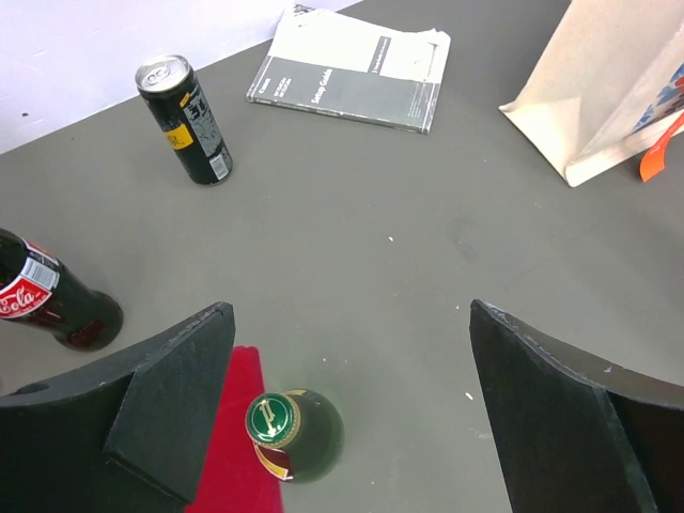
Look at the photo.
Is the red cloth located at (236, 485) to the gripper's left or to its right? left
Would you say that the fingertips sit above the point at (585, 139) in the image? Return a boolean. false
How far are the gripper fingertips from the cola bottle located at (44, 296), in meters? 0.301 meters
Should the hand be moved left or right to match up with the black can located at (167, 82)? left
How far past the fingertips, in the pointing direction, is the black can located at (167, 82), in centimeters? 29.9 centimeters
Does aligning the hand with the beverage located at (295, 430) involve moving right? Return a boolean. false
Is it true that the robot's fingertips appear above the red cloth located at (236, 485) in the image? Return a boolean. true
